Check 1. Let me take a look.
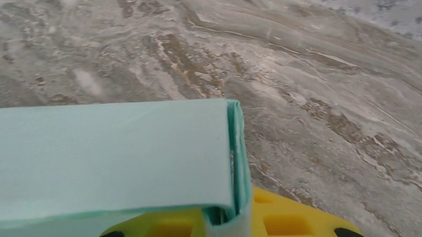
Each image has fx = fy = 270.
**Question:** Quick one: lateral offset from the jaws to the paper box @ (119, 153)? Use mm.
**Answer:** left 23

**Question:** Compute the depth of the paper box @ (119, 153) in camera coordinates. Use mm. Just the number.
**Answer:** 57

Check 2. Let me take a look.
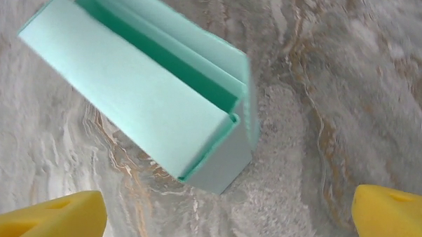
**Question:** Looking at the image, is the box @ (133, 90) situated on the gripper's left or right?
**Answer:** left

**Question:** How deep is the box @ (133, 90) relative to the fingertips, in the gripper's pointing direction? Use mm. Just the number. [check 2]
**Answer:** 63

